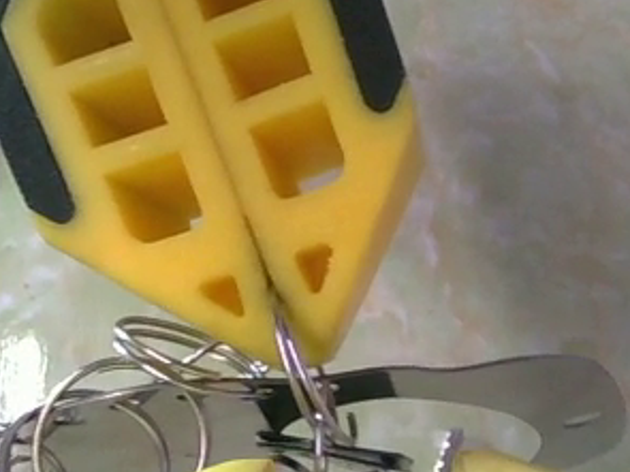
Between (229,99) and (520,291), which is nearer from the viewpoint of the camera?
(229,99)

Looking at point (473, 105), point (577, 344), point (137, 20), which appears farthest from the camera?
point (473, 105)

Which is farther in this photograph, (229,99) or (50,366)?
(50,366)

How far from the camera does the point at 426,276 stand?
1.172ft

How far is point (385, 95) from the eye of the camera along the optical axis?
0.102 metres

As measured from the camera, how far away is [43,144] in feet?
0.345

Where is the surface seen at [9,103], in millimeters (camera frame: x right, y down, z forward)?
(-38, -17, 105)

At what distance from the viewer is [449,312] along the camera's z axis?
34.9 cm

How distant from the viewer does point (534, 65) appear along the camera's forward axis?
411mm

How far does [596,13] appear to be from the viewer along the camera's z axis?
0.427m

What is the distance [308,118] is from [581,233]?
28.6 cm

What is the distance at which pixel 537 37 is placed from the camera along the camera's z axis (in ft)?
1.378

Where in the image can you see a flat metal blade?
(515, 408)

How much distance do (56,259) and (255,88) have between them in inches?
10.86

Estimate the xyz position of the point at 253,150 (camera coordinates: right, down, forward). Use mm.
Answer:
(-8, -11, 104)

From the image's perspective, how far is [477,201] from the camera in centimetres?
37.4

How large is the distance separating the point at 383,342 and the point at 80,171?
0.820 feet
